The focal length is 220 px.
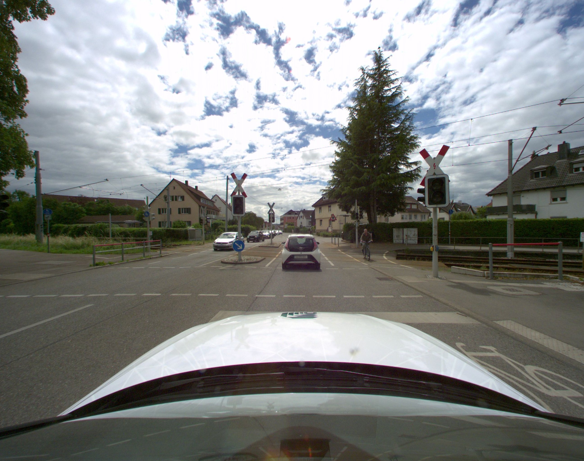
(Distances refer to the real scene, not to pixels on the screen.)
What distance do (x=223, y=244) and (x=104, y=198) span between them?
71919 millimetres

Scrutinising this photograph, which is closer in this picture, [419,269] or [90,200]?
[419,269]

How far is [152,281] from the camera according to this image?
6.81 meters

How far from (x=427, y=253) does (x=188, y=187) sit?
54131mm

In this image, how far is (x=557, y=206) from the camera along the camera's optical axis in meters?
24.3

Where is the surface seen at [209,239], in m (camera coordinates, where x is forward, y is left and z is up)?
(29.59, 11.67, -1.35)

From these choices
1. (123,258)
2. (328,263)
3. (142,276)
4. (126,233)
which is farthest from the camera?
(126,233)

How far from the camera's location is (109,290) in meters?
5.87

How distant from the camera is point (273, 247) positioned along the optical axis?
1999cm

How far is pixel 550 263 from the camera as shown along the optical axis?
11864 mm

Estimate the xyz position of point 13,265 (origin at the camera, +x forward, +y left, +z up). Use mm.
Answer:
(9846, 12738, -1632)

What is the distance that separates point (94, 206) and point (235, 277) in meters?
69.4

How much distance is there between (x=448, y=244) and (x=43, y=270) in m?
22.1

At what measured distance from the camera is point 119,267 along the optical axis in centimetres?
991

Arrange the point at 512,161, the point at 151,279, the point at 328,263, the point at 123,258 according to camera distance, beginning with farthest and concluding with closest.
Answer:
the point at 512,161, the point at 123,258, the point at 328,263, the point at 151,279

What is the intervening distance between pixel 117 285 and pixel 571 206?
3891 cm

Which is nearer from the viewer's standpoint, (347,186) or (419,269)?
(419,269)

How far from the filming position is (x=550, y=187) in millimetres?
24787

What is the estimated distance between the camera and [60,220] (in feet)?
144

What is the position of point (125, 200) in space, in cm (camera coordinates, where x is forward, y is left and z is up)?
(6952, 5430, 897)

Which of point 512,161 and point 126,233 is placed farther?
point 126,233

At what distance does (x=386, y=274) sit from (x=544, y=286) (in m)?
3.79

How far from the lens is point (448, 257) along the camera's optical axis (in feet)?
42.0
